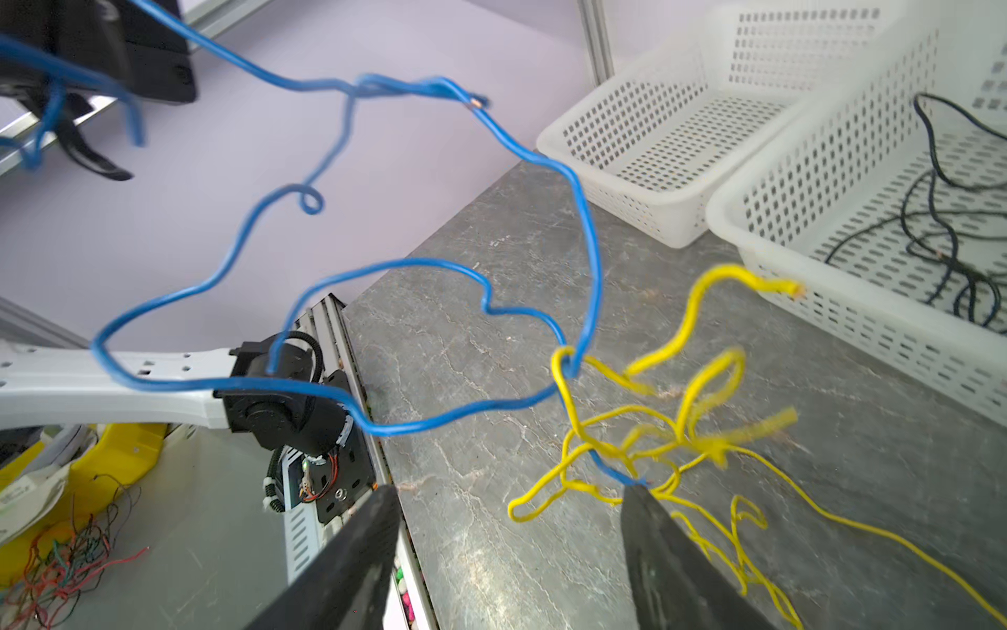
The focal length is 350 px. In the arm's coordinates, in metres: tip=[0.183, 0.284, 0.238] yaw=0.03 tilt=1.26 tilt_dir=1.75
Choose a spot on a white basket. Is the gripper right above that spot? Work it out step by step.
White basket: at (826, 180)
Where the gripper would land: (639, 598)
Offset right in the image ≈ 0.251 m
Offset up in the image ≈ 0.275 m
Image right, in the arm's axes = (cos(yaw), sin(yaw)) = (cos(0.03), sin(0.03)) = (1.000, 0.030)
Image up, in the arm's axes = (-sin(yaw), cos(yaw)) = (-0.030, 1.000)
Move = offset right × image right + offset up × image up = 0.251 × (1.000, 0.030) + 0.275 × (-0.030, 1.000) = (0.243, 0.283) m
Target = tip + move = (0.183, 0.284) + (0.243, 0.283) = (0.426, 0.567) m
Distance to move = √(0.243² + 0.283²) = 0.373 m
Lined up (within 0.02 m)? 0.373 ≥ 0.02, so no
